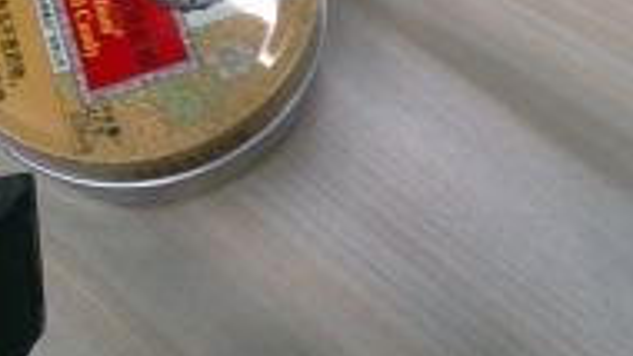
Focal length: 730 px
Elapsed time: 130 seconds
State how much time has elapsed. The elapsed time is 130 seconds.
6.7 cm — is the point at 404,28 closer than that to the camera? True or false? false
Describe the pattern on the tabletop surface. It has a pale, streaky wood-grain pattern.
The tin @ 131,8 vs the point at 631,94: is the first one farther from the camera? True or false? false
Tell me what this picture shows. A round gold tin with a red label sits on a light wood-grain surface, with a dark object at the left edge.
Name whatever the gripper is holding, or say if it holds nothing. Nothing visible
